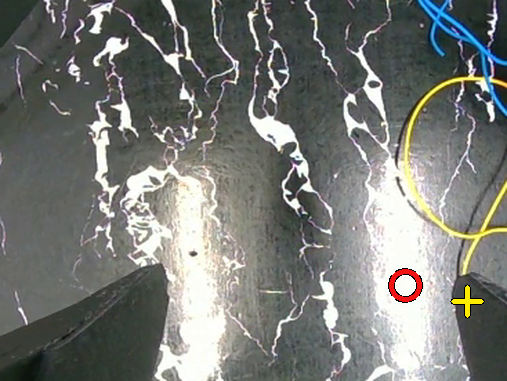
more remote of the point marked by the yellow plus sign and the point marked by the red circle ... The point marked by the red circle.
